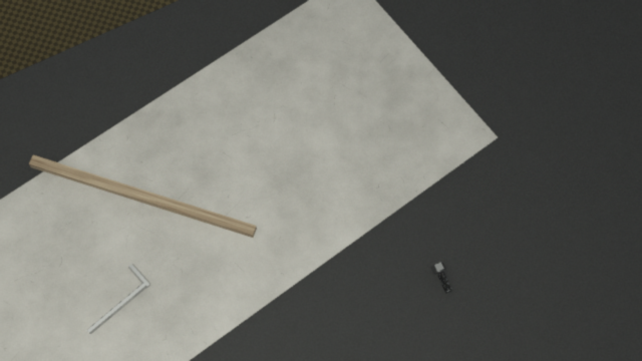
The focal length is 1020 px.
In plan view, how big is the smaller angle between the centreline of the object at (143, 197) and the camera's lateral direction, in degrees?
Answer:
18
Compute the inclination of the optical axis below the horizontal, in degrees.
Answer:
68
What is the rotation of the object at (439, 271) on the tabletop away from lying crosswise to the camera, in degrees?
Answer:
69
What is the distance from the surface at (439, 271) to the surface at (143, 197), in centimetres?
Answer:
31.1
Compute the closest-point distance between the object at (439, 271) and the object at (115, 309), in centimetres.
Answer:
28.1
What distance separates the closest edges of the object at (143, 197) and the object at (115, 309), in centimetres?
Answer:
6.4
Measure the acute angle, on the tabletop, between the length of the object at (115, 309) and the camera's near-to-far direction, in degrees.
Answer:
46
